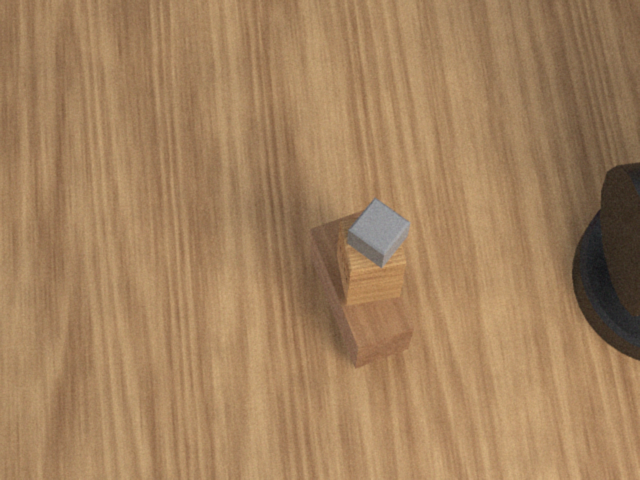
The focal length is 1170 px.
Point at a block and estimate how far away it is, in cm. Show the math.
Pixel: (378, 232)
Edges: (362, 254), (393, 211)
Size in pixels = sqrt((393 - 362)**2 + (254 - 211)**2) = 53 px
Real size ~ 3.5 cm
Depth = focal length * real size / size in pixels = 1170 * 3.5 / 53 = 77.3 cm
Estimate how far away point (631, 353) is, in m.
0.853
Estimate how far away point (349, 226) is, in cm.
75.6
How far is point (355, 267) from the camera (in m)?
0.747
